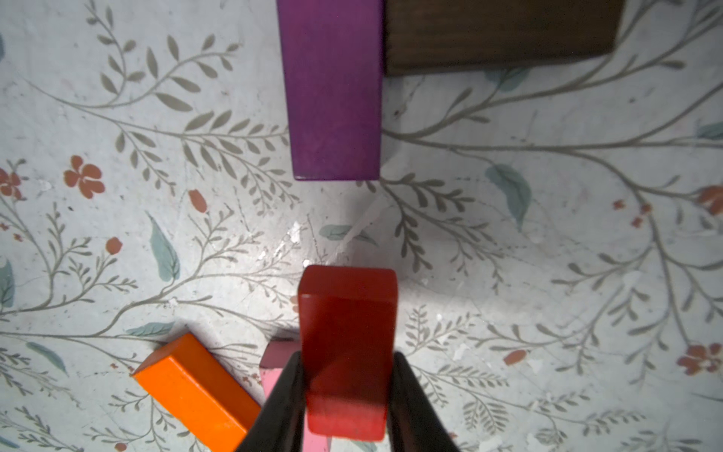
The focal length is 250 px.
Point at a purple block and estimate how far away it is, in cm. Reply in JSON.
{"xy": [330, 30], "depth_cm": 6.9}
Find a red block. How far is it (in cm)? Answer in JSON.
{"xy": [347, 297], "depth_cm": 7.0}
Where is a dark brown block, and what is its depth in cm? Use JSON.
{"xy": [440, 35], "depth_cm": 6.7}
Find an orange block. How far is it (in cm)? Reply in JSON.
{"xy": [182, 375], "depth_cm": 11.9}
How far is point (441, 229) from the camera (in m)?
0.101
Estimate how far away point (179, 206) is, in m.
0.105
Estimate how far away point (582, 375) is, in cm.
12.1
